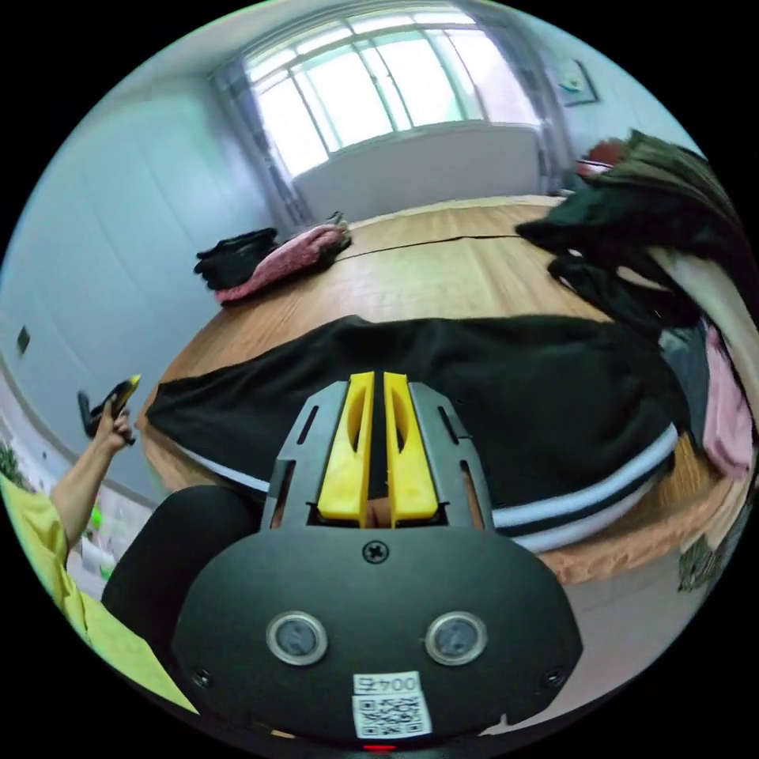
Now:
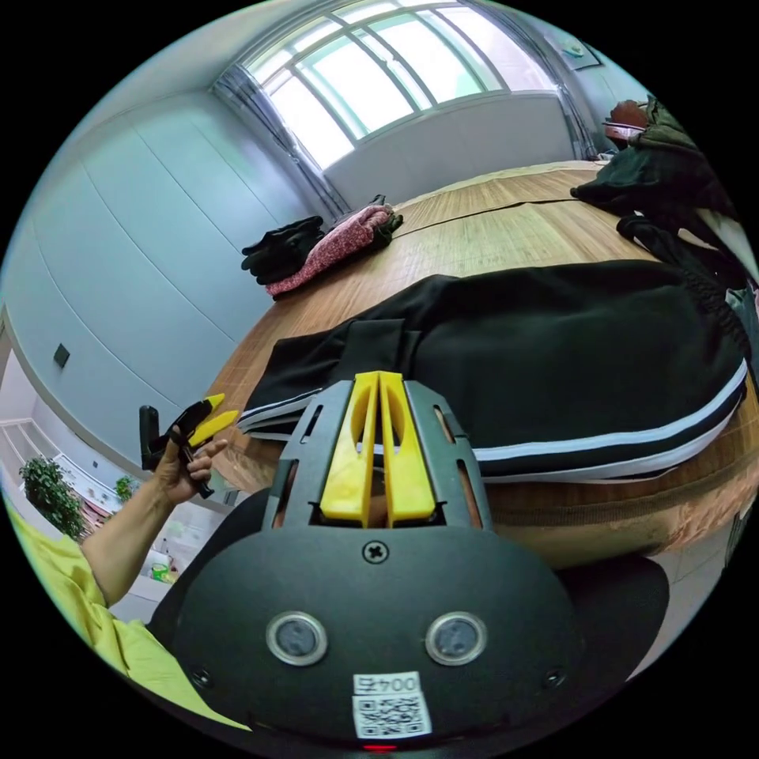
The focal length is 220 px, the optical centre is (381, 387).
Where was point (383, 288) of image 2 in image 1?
[310, 315]
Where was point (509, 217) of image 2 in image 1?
[444, 250]
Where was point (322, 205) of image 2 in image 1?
[287, 213]
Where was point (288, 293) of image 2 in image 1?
[235, 302]
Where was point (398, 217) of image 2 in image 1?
[348, 238]
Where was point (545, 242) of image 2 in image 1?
[466, 279]
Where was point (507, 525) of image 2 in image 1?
hidden
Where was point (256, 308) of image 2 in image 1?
[207, 311]
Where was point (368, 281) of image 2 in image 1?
[301, 303]
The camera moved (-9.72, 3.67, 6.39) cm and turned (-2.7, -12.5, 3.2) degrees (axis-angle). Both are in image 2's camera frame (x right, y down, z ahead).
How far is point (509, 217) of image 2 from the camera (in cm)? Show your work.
In image 1: (444, 250)
Lens distortion: too large to triangulate
Estimated depth ≈ 55.7 cm
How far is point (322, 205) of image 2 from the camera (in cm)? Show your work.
In image 1: (287, 213)
Lens distortion: too large to triangulate
Estimated depth ≈ 234.4 cm
